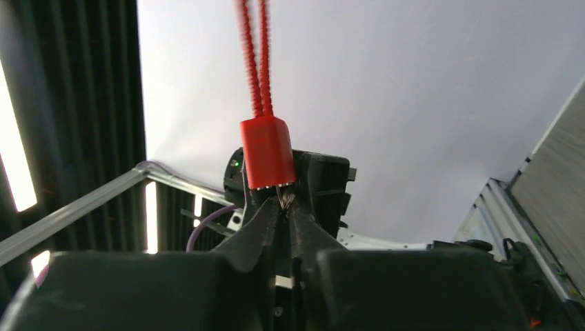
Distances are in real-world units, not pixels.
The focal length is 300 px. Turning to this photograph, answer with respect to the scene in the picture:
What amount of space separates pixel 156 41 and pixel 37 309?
855 millimetres

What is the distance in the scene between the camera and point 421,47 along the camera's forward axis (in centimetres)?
58.6

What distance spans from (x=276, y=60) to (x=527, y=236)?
0.58 meters

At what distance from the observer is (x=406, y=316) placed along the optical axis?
3.2cm

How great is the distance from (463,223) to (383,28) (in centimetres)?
49.0

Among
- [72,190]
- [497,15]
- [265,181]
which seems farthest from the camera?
[72,190]

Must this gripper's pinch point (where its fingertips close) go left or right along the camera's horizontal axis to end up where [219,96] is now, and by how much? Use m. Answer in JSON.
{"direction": "left", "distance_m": 0.177}

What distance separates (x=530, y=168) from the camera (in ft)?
1.76

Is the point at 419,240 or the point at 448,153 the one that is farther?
the point at 419,240

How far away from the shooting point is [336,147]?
73.3 centimetres

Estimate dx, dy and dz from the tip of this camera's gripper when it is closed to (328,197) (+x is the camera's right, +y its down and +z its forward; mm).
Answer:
(32, 3, 71)

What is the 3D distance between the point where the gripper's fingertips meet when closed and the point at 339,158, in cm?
8.3

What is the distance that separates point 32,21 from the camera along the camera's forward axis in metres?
1.61

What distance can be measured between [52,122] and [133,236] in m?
1.32

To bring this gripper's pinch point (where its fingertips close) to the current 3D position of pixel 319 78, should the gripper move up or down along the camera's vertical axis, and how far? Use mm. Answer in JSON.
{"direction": "up", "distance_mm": 222}

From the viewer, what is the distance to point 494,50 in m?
0.55

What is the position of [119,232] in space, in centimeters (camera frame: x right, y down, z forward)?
(-148.6, 55.9, 260.3)

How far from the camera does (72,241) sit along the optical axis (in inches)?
85.74

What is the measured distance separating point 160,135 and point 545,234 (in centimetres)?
90.6

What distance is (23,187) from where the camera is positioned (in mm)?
1613

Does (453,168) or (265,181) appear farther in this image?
(453,168)

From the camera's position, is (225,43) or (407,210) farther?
(407,210)

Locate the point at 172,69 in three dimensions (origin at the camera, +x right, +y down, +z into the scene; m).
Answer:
(-0.302, -0.259, 0.774)

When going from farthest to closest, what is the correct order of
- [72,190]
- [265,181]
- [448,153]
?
[72,190], [448,153], [265,181]

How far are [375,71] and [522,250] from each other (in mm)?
417

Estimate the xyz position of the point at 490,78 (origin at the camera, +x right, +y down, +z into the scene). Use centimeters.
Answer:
(39.3, -17.6, 57.5)

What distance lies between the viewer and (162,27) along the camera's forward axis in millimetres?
730
